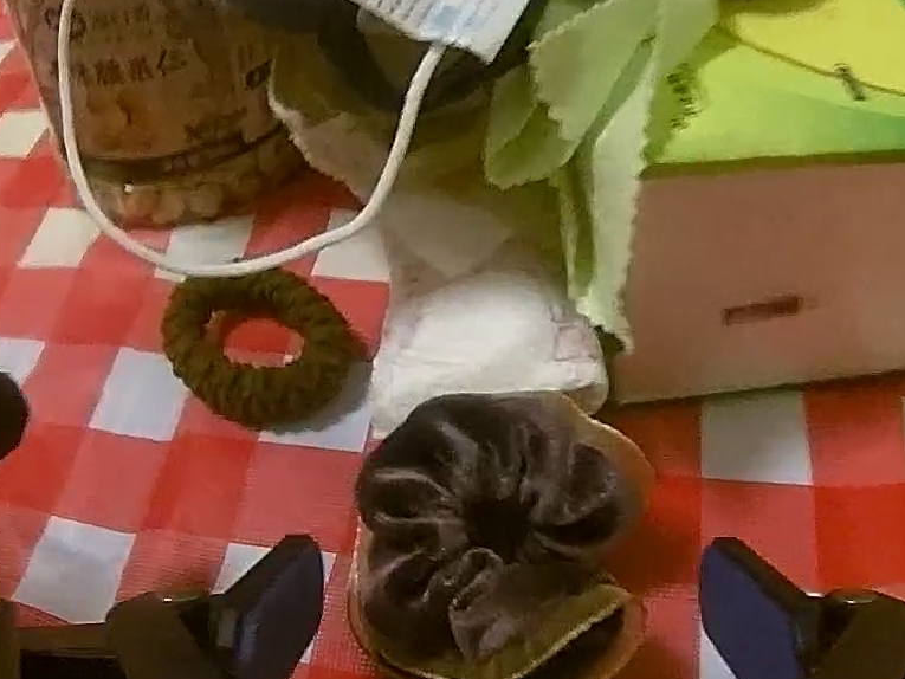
Prompt: Can you tell whether the dark velvet scrunchie at (489, 508) is broader than 30 millimetres?
Response: yes

Prompt: What's the depth of the cardboard box at (838, 199) in this frame?
Response: around 163 millimetres

Prompt: distance from camera to the light green cloth at (581, 118)?
Response: around 158 millimetres

Prompt: How far apart are the cardboard box at (838, 199) and the dark velvet scrunchie at (489, 508) in real space, point to point?
Response: around 90 millimetres

